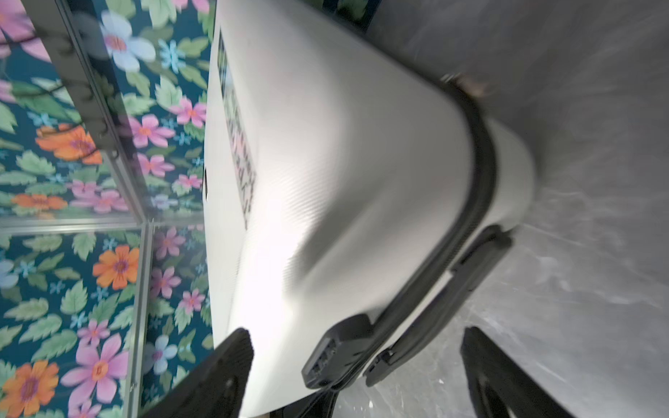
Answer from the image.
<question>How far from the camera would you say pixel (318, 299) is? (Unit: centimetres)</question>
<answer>12.2</answer>
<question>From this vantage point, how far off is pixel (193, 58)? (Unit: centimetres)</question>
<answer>43.1</answer>
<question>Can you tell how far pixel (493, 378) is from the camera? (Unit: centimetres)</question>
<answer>7.1</answer>
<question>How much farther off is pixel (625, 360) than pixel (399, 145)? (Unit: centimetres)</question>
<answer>4.4</answer>
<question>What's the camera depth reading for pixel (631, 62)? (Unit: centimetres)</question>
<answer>13.6</answer>
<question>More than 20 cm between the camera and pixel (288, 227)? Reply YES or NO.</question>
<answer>NO</answer>
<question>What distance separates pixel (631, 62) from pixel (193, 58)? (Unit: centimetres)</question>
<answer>54.5</answer>
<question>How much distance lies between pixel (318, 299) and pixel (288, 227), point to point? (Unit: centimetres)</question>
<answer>4.0</answer>
